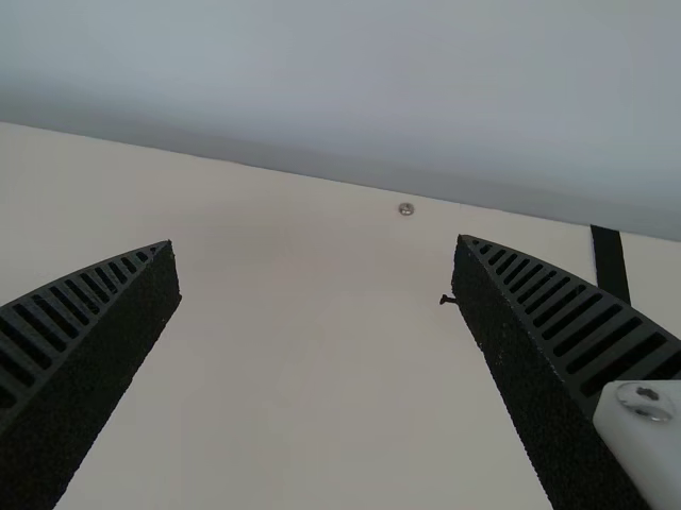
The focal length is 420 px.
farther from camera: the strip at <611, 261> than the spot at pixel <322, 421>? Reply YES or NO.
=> YES.
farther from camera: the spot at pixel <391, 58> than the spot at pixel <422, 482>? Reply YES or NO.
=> YES.
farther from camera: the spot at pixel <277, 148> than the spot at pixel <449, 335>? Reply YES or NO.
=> YES.
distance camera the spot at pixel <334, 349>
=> 31.3cm.
